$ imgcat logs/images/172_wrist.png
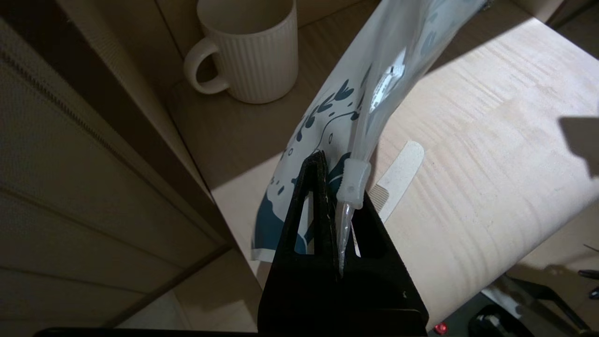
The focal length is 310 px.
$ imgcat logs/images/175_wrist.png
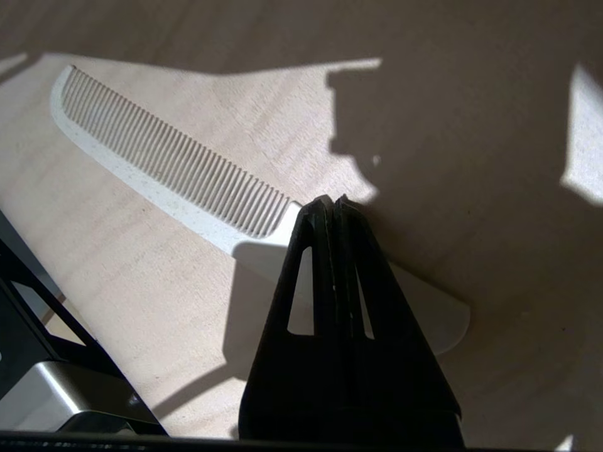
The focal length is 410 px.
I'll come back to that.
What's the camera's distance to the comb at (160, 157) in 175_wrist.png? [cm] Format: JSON {"estimate_cm": 13.9}
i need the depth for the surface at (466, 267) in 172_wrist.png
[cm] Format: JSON {"estimate_cm": 26.9}
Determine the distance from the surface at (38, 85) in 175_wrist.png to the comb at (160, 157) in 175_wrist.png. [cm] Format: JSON {"estimate_cm": 6.4}
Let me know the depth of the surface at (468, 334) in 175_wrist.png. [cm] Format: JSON {"estimate_cm": 11.6}
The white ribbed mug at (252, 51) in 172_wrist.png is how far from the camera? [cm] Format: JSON {"estimate_cm": 28.0}
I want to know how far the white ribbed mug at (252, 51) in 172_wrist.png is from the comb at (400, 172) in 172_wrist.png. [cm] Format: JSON {"estimate_cm": 18.2}
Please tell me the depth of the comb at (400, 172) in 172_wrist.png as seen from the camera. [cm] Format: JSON {"estimate_cm": 30.1}
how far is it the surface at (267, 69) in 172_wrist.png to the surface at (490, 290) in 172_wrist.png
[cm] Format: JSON {"estimate_cm": 75.4}
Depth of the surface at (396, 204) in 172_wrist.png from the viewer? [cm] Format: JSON {"estimate_cm": 28.9}
